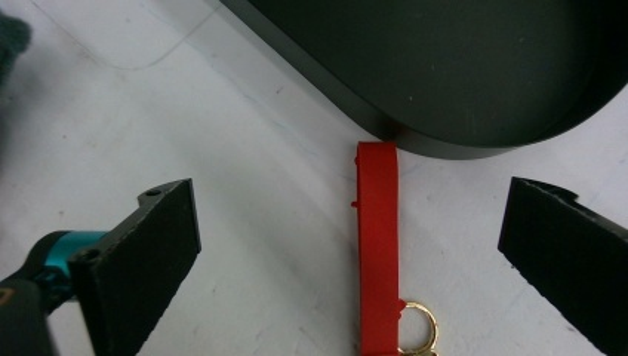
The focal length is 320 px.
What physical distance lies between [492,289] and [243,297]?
0.372 ft

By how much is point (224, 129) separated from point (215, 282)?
0.236 feet

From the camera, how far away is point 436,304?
0.145 m

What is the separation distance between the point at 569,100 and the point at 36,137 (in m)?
0.261

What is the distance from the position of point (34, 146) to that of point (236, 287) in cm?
12.1

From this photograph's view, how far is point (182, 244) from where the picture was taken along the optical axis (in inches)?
3.27

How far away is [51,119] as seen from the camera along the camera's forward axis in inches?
6.21

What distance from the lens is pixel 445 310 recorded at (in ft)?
0.475

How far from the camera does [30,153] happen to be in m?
0.156

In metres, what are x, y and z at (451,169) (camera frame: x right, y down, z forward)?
(0.066, -0.004, 0.154)

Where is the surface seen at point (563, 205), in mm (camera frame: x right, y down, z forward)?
(56, 6, 72)

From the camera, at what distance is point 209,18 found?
0.164 m

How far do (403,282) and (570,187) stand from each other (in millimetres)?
92

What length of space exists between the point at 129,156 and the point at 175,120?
0.091ft

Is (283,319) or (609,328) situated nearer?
(609,328)

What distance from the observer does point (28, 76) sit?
0.528ft

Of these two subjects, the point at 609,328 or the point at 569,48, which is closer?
the point at 609,328

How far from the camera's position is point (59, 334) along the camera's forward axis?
143 millimetres

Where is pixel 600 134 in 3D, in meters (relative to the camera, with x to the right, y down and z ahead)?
(0.139, -0.021, 0.155)

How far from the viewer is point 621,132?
155mm

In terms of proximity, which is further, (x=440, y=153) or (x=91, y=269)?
(x=440, y=153)
